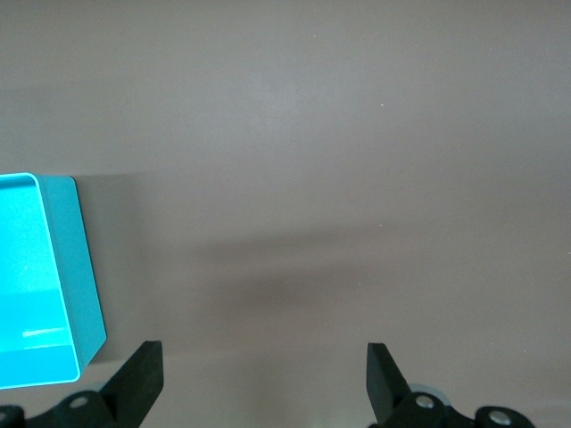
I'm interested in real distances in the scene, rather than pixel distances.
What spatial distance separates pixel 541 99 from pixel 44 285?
895 mm

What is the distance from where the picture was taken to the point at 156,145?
22.13 inches

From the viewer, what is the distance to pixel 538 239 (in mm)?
597

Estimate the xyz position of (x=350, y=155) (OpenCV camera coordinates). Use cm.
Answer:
(10.2, -10.2, 56.8)

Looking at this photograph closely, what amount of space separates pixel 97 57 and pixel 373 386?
610mm

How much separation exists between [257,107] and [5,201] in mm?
450

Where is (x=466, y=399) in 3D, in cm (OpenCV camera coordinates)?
(33.8, 34.6, 65.1)

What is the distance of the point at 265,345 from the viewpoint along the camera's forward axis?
0.626 meters

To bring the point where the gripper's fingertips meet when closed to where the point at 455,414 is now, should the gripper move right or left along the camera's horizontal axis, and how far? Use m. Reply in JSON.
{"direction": "right", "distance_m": 0.062}

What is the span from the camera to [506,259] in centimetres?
60.3

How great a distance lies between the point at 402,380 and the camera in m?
0.117

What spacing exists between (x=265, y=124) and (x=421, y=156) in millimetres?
262

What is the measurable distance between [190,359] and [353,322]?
1.001ft

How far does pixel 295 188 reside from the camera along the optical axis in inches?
22.71

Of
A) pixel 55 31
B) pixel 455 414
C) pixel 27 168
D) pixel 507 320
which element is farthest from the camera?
pixel 507 320

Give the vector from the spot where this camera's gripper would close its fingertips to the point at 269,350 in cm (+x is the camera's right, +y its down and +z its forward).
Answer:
(-2.3, 18.0, 46.3)

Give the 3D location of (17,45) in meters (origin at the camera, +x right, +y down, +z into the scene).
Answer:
(-0.420, -0.267, 0.533)

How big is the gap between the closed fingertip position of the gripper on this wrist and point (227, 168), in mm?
439

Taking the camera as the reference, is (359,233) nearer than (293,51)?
No

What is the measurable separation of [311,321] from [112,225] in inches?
15.08

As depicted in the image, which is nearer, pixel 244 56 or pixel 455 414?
pixel 455 414

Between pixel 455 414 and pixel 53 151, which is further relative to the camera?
pixel 53 151

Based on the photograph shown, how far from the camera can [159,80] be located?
1.786 feet

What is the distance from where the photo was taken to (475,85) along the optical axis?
0.551 meters

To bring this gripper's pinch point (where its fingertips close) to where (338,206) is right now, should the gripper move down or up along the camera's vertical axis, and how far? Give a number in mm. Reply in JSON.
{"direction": "up", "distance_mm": 82}

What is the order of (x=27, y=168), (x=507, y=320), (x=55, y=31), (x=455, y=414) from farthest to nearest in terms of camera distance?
(x=507, y=320)
(x=27, y=168)
(x=55, y=31)
(x=455, y=414)

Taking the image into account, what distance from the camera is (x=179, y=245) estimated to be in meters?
0.591
